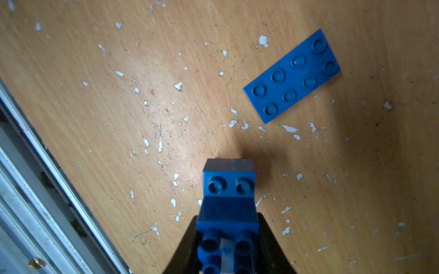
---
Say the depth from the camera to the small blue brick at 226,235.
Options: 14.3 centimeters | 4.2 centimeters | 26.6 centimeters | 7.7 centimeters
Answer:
7.7 centimeters
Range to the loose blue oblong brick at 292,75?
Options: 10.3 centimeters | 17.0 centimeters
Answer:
10.3 centimeters
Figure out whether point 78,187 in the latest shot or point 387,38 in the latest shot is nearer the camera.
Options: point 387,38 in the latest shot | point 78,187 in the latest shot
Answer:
point 387,38 in the latest shot
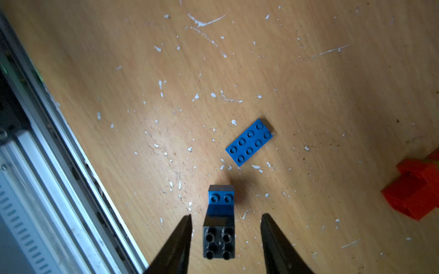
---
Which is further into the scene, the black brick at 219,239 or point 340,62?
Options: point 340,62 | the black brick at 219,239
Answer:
point 340,62
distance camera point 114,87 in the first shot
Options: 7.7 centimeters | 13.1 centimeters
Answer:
13.1 centimeters
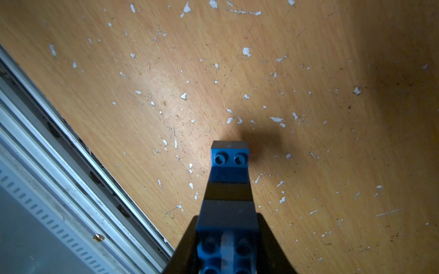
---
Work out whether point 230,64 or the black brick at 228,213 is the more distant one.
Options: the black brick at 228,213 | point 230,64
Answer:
point 230,64
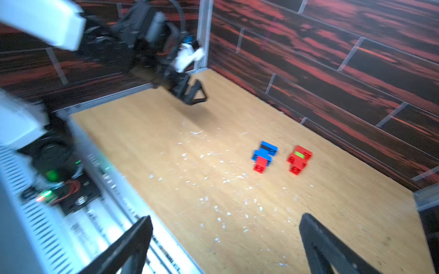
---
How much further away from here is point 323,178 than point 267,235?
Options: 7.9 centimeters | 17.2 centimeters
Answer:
17.2 centimeters
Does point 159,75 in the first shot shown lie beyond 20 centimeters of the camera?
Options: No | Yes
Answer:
No
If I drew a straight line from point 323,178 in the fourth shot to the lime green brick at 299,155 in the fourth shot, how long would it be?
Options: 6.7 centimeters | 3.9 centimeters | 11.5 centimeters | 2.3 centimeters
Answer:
11.5 centimeters
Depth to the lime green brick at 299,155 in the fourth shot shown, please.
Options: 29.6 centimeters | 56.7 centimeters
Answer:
56.7 centimeters
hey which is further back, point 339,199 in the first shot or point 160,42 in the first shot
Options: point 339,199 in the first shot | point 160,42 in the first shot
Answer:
point 339,199 in the first shot
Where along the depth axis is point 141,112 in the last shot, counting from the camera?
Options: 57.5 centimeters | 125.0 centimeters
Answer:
57.5 centimeters
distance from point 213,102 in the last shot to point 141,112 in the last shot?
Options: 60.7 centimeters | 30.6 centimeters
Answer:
30.6 centimeters
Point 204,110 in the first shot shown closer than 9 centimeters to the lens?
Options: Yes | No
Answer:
No
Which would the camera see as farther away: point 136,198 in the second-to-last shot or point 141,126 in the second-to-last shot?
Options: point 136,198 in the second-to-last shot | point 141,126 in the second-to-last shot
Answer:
point 136,198 in the second-to-last shot
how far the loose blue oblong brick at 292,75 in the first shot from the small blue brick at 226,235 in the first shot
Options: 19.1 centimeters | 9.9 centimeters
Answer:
9.9 centimeters
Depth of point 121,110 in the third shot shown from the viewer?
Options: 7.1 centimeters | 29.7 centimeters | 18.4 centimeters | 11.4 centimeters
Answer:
18.4 centimeters
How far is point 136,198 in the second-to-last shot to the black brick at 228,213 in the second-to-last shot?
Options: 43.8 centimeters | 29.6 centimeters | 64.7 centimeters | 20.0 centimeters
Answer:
20.0 centimeters
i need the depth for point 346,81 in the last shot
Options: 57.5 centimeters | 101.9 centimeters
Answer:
57.5 centimeters
